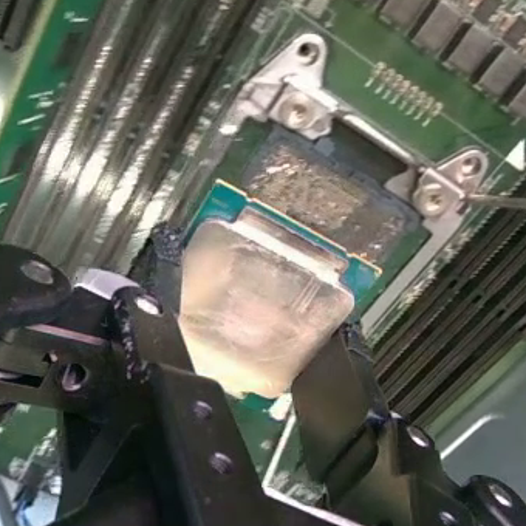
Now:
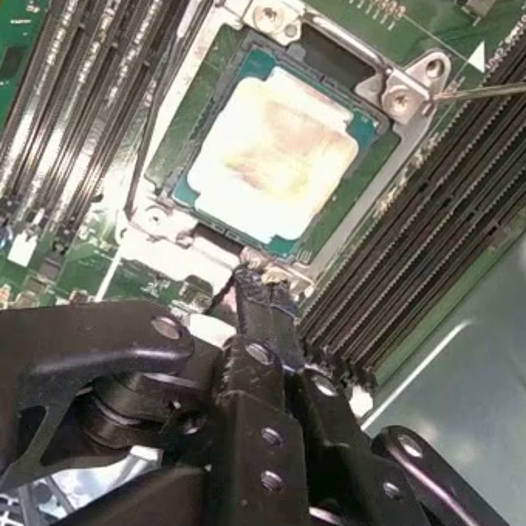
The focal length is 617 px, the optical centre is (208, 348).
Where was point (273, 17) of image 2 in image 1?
[301, 113]
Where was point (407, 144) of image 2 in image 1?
[438, 239]
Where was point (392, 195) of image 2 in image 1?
[419, 288]
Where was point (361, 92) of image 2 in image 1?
[391, 187]
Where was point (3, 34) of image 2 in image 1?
[14, 135]
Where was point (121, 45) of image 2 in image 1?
[138, 135]
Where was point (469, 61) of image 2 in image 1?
[507, 159]
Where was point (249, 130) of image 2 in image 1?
hidden
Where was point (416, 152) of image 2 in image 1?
[447, 246]
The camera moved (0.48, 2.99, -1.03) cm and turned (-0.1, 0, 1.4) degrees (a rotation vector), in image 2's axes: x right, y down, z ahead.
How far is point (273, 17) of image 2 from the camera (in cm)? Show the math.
In image 1: (301, 113)
Lens distortion: small
With the camera's turn undone = (301, 113) rotated by (0.1, 0, -1.4) degrees = (295, 110)
Disparity in y = 110 - 17 = 93 px
Pixels from centre = 110 - 348 = -238 px
Depth = (focal length * move down - pixels from centre * move ahead) / disparity = (617 * 2.99 - (-238) * (-1.03)) / 93 = (1844.83 - 245.14) / 93 = 1599.69 / 93 = 17.2 cm
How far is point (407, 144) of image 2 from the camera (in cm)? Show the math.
In image 1: (438, 239)
Lens distortion: small
With the camera's turn undone = (438, 239) rotated by (0.1, 0, -1.4) degrees = (435, 232)
Disparity in y = 232 - 144 = 88 px
Pixels from centre = 232 - 348 = -116 px
Depth = (focal length * move down - pixels from centre * move ahead) / disparity = (617 * 2.99 - (-116) * (-1.03)) / 88 = (1844.83 - 119.48) / 88 = 1725.35 / 88 = 19.6 cm
